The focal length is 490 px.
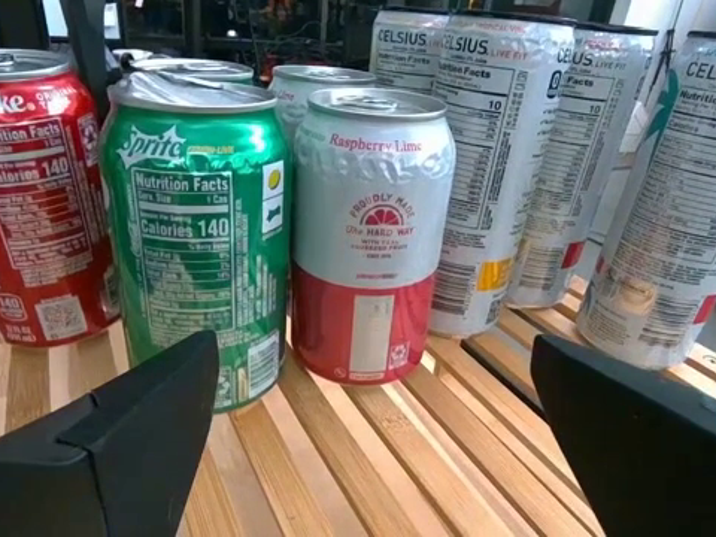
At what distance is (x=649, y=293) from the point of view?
0.776ft

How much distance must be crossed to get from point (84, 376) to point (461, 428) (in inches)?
6.61

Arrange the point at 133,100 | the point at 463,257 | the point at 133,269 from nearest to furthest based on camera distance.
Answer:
1. the point at 133,100
2. the point at 133,269
3. the point at 463,257

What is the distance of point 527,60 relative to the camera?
0.641 feet

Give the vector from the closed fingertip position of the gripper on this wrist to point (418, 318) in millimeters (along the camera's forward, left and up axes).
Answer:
(101, -19, -3)

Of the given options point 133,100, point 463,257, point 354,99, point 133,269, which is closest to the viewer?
point 133,100

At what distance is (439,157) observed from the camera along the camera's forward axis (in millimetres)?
176

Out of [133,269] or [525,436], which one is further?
[525,436]

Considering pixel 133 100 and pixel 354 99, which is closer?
pixel 133 100

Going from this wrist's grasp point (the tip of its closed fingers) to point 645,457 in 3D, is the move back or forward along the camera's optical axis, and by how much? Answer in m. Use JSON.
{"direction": "back", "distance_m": 0.035}

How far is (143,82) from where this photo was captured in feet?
0.47

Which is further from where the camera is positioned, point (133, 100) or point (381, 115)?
point (381, 115)

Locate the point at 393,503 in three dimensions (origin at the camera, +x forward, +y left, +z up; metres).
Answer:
(0.172, -0.012, -0.084)

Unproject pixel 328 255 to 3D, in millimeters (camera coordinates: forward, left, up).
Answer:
(187, 11, 5)

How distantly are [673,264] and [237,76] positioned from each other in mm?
207

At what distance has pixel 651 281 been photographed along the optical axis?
0.23 metres

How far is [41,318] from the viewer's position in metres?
0.20

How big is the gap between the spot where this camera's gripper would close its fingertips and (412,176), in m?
0.08

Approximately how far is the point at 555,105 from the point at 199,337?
0.19 meters

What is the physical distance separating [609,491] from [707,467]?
0.02 meters

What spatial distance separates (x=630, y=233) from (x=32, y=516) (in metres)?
0.26

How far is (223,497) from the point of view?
0.548ft

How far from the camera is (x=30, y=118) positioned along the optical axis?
0.17 meters

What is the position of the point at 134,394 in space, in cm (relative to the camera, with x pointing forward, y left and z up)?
(7.2, 3.4, -1.9)

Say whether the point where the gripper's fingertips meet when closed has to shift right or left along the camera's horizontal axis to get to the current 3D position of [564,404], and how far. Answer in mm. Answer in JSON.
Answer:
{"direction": "right", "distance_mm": 33}

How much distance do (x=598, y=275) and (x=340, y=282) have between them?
0.15m

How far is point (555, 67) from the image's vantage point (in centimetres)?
20.2
